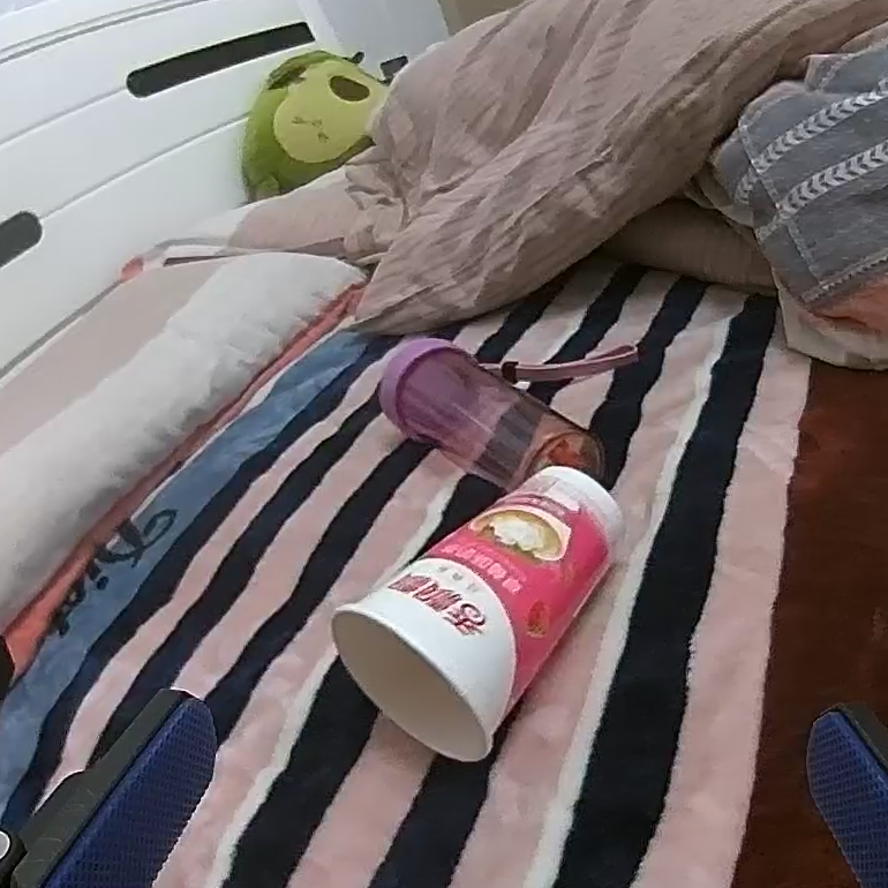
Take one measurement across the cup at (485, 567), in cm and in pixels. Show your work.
Real span ≈ 13.7 cm
Edge pixels: (388, 717), (552, 467)
Span in the image = √((552 − 388)² + (717 − 467)²) = 299 px
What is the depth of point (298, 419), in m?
0.585
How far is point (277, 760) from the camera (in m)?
0.305
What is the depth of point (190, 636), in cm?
39.6
